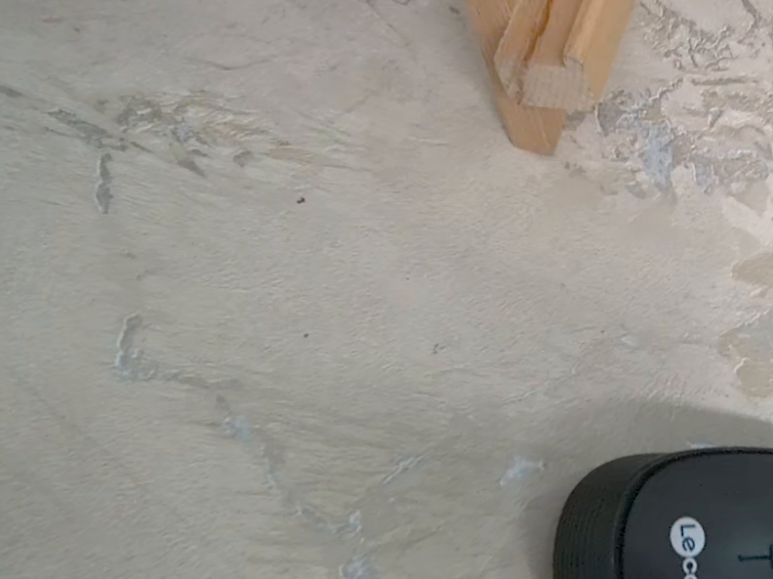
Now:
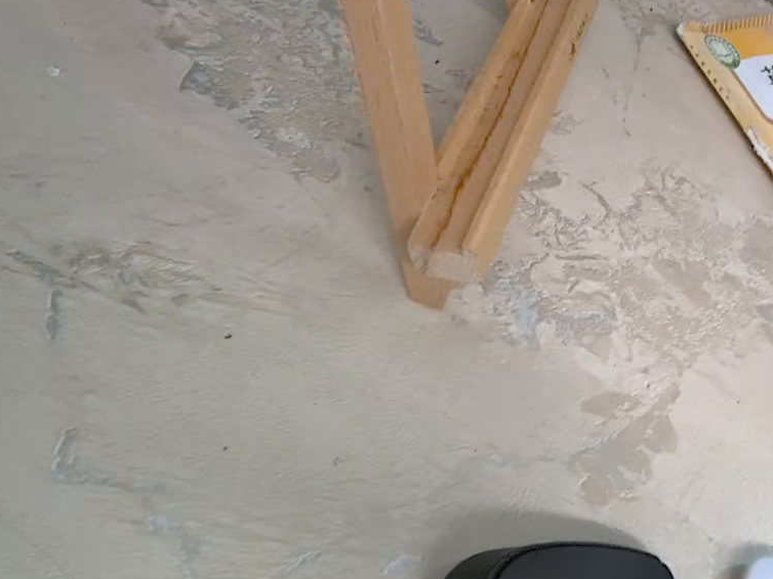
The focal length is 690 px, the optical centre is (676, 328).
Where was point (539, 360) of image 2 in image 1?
[677, 214]
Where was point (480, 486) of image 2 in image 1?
[611, 375]
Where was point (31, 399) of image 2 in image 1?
[87, 282]
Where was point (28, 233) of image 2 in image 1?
[70, 86]
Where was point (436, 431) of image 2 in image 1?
[553, 309]
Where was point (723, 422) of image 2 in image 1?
out of view
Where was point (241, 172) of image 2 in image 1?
out of view
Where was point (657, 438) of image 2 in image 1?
out of view
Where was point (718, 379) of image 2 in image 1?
out of view
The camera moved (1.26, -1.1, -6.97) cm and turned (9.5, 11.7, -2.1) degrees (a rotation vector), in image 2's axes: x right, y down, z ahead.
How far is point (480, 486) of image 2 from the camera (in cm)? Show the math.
In image 1: (611, 375)
Lens distortion: small, but non-square pixels can throw off triangulation
Estimated depth ≈ 26.9 cm
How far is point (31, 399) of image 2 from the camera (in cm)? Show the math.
In image 1: (87, 282)
Lens distortion: small
Corrected for the turn = (87, 282) rotated by (-9.5, -11.7, 2.1) degrees = (-212, 370)
Disparity in x = -212 - 31 = -243 px
Pixels from centre = -212 - 676 = -888 px
Depth = (focal length * move right - pixels from centre * move ahead) / disparity = (690 * 1.26 - (-888) * (-6.97)) / (-243) = (869.4 - 6189.36) / (-243) = -5319.96 / (-243) = 21.9 cm
